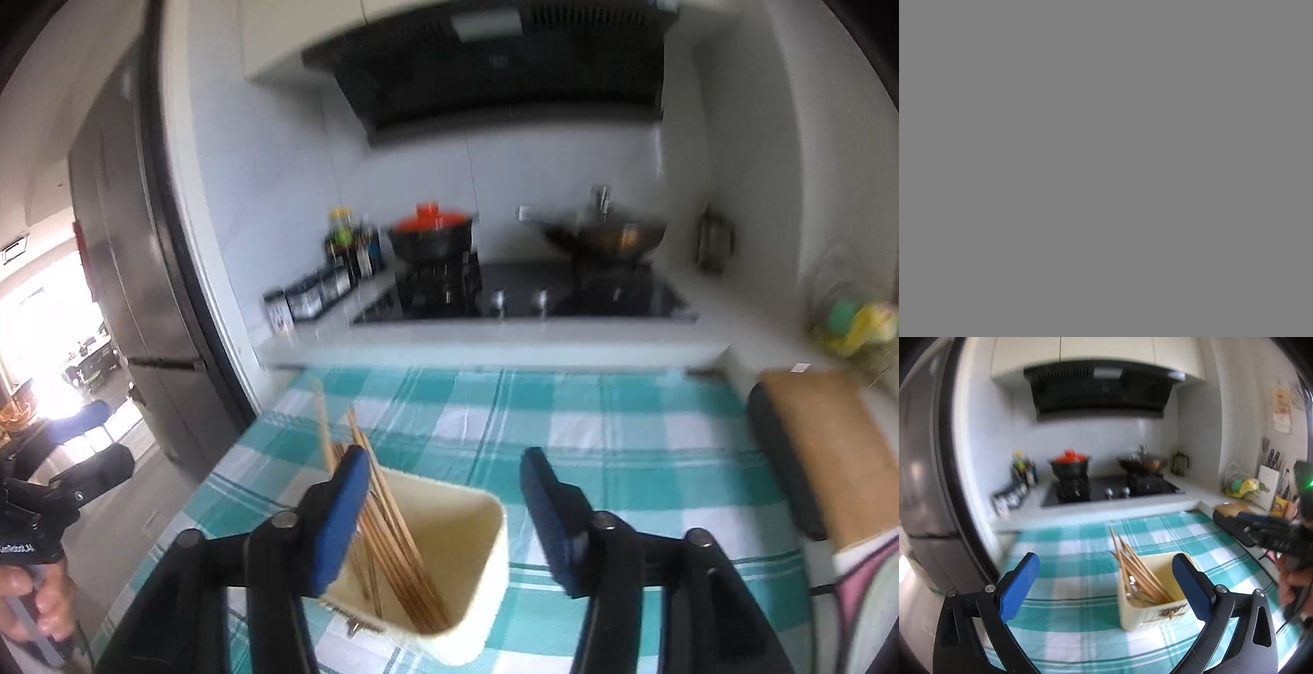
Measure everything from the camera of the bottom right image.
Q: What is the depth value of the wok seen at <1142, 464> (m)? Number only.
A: 0.784
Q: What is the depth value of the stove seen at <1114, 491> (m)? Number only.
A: 0.845
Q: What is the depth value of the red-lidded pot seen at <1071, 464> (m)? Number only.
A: 0.778
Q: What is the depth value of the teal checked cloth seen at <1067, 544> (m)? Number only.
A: 0.556
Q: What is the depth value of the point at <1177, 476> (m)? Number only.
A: 1.107
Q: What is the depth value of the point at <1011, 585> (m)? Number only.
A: 0.072
